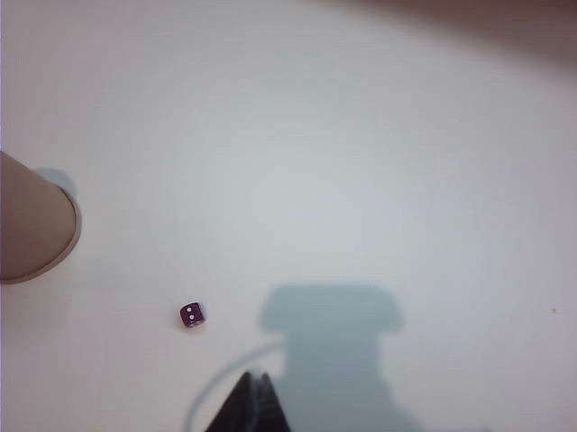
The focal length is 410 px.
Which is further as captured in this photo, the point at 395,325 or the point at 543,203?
the point at 543,203

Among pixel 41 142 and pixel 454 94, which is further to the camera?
pixel 454 94

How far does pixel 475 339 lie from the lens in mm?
266

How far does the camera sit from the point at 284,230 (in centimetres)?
29.1

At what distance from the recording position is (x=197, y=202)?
0.298 metres

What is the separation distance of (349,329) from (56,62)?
31.9cm

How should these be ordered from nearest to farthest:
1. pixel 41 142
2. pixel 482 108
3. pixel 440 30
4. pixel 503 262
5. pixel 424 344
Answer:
pixel 424 344
pixel 503 262
pixel 41 142
pixel 482 108
pixel 440 30

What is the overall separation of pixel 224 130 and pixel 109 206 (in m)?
0.102

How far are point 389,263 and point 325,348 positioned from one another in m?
0.073

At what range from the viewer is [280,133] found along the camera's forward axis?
1.059ft

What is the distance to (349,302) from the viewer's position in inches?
10.73

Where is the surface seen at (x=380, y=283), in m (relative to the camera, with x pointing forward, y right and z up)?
(0.278, 0.059, -0.047)

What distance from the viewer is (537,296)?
27.8cm

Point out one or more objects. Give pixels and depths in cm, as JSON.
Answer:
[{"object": "cup", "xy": [34, 229], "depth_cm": 24.5}, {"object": "purple die", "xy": [191, 316], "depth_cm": 25.5}]

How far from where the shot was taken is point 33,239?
24.8 centimetres

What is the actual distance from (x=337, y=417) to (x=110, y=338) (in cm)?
14.8

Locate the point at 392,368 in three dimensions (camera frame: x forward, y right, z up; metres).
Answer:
(0.257, 0.062, -0.096)

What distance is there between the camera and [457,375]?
25.7cm
